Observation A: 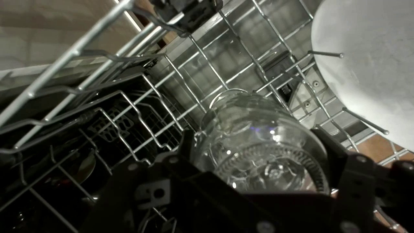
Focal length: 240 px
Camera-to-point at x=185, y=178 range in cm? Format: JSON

{"estimate_cm": 9.8}

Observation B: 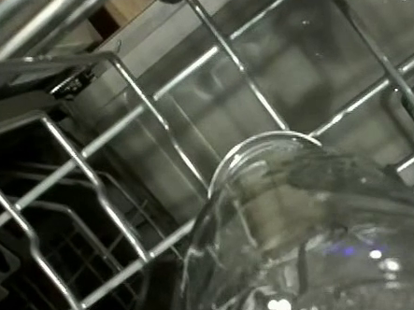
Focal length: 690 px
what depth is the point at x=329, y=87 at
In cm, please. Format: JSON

{"estimate_cm": 29.8}

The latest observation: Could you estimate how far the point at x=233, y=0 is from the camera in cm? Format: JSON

{"estimate_cm": 29.5}

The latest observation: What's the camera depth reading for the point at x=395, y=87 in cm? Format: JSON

{"estimate_cm": 27.3}

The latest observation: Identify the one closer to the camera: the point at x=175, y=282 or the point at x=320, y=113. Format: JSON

{"estimate": "point at x=175, y=282"}

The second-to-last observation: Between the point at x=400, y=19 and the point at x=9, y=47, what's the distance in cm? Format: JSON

{"estimate_cm": 37.0}

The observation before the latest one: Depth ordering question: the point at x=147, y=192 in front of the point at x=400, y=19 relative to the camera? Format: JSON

{"estimate": true}

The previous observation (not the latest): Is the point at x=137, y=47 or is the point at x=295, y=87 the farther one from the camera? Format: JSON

{"estimate": "point at x=295, y=87"}

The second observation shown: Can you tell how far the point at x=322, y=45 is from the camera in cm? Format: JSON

{"estimate_cm": 29.5}

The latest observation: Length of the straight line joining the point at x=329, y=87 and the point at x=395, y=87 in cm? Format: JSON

{"estimate_cm": 3.3}

